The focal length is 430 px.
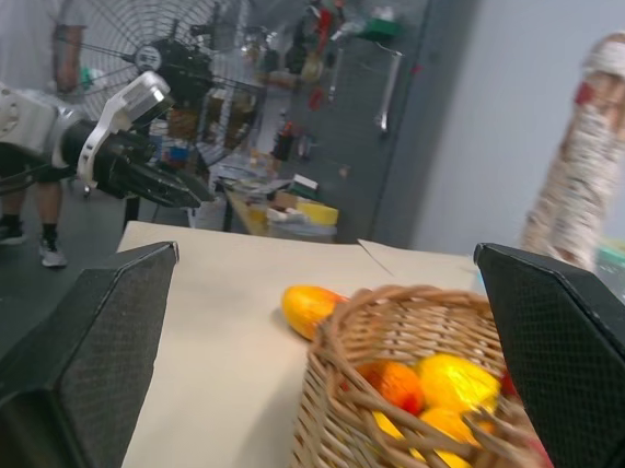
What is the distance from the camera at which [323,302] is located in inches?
15.90

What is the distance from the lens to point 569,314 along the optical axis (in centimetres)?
6.9

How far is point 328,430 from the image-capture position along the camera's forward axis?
0.593 feet

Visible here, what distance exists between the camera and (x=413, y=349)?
0.33m

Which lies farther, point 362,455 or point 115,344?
point 362,455

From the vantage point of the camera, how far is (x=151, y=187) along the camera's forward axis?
0.38 metres

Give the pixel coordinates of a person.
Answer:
(7,37)

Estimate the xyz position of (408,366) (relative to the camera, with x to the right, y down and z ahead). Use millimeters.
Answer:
(73, 101, 330)

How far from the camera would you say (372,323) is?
299 mm

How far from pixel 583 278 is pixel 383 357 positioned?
25.4 centimetres

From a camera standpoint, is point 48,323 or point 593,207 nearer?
point 48,323

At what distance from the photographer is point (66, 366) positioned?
0.177ft

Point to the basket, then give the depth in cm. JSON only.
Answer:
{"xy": [390, 410], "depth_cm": 16.0}

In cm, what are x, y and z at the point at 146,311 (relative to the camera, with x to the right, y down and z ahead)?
(-3.1, 1.4, 8.0)

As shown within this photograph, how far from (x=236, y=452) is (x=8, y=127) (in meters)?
0.33

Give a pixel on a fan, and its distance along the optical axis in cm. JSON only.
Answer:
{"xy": [172, 60], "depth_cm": 96.7}

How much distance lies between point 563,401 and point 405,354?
264 mm

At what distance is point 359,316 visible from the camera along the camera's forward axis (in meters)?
0.29

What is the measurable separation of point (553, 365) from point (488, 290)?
2.7 cm

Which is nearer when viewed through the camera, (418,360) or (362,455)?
(362,455)
